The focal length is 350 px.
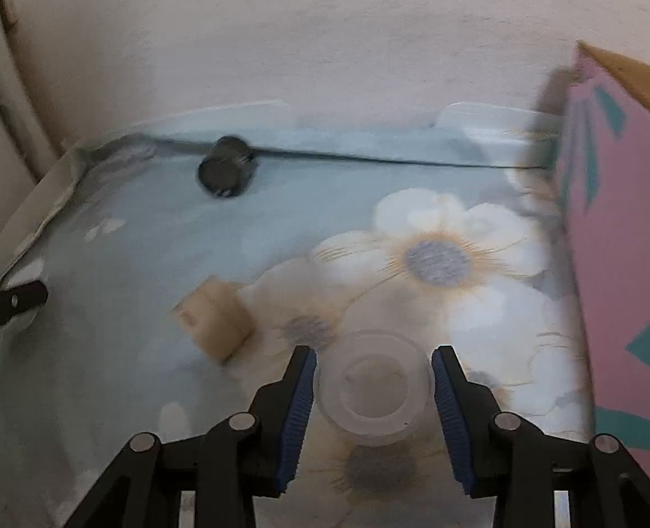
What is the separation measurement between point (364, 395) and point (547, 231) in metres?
0.15

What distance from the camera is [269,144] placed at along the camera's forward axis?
0.846 ft

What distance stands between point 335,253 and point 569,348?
133 millimetres

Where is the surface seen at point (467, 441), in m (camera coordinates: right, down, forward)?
(0.033, 0.044, 0.069)

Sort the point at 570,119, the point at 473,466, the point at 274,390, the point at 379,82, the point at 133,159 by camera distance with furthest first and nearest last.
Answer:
1. the point at 133,159
2. the point at 379,82
3. the point at 570,119
4. the point at 274,390
5. the point at 473,466

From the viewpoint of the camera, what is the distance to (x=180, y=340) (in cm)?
16.4

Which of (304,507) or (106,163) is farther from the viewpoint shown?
(106,163)

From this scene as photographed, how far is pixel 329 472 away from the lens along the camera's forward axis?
0.12 metres

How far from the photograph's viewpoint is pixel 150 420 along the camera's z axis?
5.41 inches

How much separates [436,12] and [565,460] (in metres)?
0.23

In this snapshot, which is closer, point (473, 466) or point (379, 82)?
point (473, 466)

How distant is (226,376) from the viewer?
0.15 meters

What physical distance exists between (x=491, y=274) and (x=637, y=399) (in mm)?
100

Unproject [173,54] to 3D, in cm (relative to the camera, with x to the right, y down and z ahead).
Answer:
(-12.2, -15.7, 20.6)

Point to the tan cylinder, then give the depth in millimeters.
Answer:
(216, 323), 143 millimeters

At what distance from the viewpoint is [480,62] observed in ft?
0.56

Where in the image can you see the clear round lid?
[372, 390]

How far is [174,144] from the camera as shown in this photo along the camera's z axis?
0.26 m

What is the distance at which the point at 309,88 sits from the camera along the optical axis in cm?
22.2
